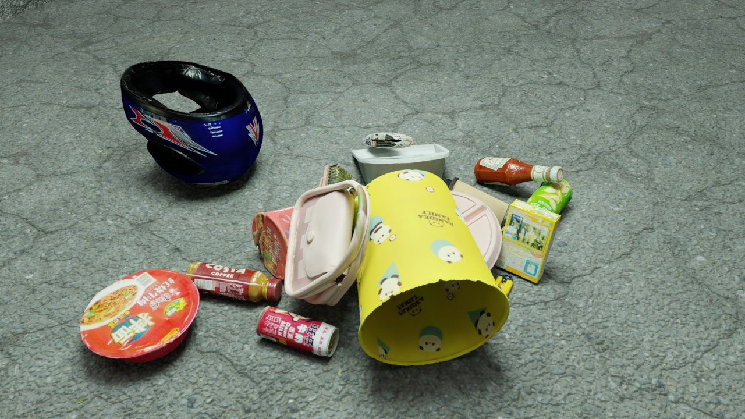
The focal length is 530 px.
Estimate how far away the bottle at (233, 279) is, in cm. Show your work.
Edge pixels: (186, 275), (282, 291)
True span across the view ~ 18.0 cm
Span in pixels = sqrt((282 - 186)**2 + (291 - 275)**2) = 97 px
Depth = focal length * true span / span in pixels = 530 * 18.0 / 97 = 98.4 cm
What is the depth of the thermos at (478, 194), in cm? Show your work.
Edge pixels: (445, 179), (505, 220)
True span across the view ~ 15.3 cm
Span in pixels = sqrt((505 - 445)**2 + (220 - 179)**2) = 73 px
Depth = focal length * true span / span in pixels = 530 * 15.3 / 73 = 111.1 cm
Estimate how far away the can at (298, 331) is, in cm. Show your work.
Edge pixels: (258, 319), (337, 344)
True span across the view ~ 14.0 cm
Span in pixels = sqrt((337 - 258)**2 + (344 - 319)**2) = 83 px
Depth = focal length * true span / span in pixels = 530 * 14.0 / 83 = 89.4 cm
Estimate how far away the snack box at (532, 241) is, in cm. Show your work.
Edge pixels: (536, 206), (514, 274)
True span across the view ~ 13.2 cm
Span in pixels = sqrt((536 - 514)**2 + (274 - 206)**2) = 71 px
Depth = focal length * true span / span in pixels = 530 * 13.2 / 71 = 98.5 cm
